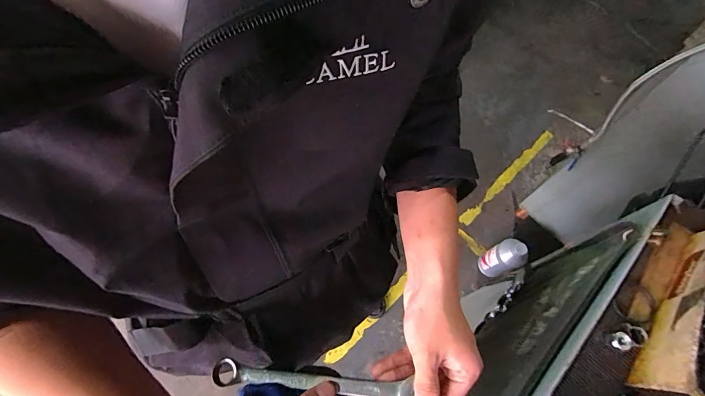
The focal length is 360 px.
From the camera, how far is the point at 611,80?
1.758 metres

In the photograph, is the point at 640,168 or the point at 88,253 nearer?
the point at 88,253

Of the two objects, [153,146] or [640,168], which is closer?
[153,146]

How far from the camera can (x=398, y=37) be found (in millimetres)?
204

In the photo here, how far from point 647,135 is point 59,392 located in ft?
3.722

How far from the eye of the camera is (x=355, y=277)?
0.440m

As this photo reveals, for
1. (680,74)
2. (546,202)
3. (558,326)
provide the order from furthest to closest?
(546,202) → (680,74) → (558,326)

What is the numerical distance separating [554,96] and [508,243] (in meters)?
0.972

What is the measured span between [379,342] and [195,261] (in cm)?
115.8

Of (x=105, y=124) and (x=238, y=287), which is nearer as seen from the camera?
(x=105, y=124)

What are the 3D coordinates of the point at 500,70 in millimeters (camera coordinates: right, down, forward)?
(675, -585, 1691)

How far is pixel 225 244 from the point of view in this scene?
0.877ft

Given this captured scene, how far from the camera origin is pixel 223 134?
145 mm

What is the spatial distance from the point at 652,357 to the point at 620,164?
0.761m

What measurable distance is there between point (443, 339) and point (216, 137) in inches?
10.90

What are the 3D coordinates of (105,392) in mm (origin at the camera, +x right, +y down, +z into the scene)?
(-199, 157, 283)

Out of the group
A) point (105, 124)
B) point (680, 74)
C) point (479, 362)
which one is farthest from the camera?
point (680, 74)

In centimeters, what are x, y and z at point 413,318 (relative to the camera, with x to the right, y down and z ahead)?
(5.7, 11.4, 34.1)

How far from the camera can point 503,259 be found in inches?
47.83

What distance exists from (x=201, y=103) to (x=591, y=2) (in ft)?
8.228

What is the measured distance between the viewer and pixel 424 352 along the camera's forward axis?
33.0 cm

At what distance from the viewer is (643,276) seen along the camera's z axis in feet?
1.409

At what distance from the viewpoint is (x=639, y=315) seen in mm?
406
